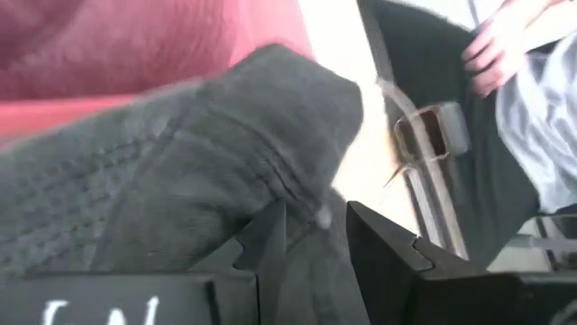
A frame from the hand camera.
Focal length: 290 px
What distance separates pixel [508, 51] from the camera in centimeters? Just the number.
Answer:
46.4
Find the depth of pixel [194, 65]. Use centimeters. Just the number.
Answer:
15.6
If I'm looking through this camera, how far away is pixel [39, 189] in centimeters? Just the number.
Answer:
10.2
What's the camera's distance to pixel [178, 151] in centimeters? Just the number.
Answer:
10.7
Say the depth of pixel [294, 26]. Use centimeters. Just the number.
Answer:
24.8
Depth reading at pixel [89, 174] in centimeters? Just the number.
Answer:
10.6
